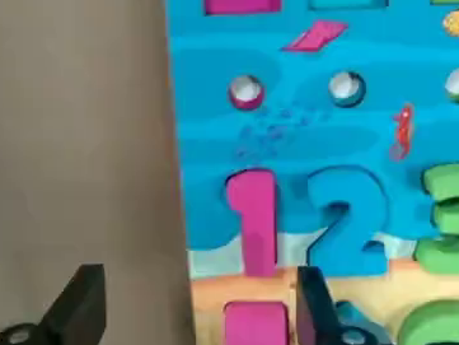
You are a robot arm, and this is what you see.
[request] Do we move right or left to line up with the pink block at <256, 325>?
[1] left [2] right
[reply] 2
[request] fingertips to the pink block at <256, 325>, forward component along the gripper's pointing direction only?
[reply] 12 millimetres
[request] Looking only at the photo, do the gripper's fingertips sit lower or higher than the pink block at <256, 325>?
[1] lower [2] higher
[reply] 2
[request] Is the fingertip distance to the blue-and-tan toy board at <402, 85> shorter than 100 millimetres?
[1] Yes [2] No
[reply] 1
